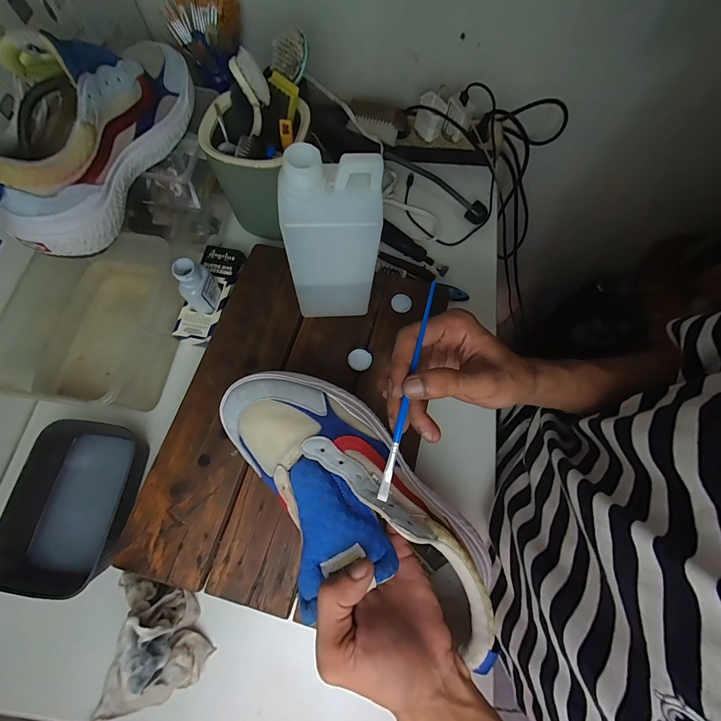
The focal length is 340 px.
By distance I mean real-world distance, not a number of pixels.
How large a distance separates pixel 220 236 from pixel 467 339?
1.406 feet

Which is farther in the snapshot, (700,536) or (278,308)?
(278,308)

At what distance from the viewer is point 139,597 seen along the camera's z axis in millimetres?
355

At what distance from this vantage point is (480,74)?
0.605 meters

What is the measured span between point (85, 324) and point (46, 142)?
0.207m

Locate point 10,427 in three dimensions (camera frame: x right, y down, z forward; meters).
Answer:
(-0.402, 0.077, 0.391)

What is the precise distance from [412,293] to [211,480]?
13.22 inches

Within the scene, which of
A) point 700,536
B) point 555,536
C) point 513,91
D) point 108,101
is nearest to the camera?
point 700,536

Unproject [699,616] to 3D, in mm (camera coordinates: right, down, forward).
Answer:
(166, 125, 167)

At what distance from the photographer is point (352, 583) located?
0.215 m

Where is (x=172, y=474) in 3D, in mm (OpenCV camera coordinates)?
(-207, 126, 376)

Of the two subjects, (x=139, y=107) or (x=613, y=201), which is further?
(x=613, y=201)

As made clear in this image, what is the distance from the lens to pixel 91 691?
1.238ft

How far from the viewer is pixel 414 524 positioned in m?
0.250

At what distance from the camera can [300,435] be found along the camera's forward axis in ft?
0.938

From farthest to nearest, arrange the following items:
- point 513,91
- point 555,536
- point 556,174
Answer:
1. point 556,174
2. point 513,91
3. point 555,536

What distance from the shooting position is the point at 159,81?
0.403 m

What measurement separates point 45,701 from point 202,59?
830 millimetres

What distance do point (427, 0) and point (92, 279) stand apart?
603mm

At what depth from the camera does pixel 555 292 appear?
3.404 feet

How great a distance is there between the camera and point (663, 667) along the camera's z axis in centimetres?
17.3

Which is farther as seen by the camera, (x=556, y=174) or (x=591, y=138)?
(x=556, y=174)

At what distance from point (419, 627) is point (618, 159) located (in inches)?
35.47
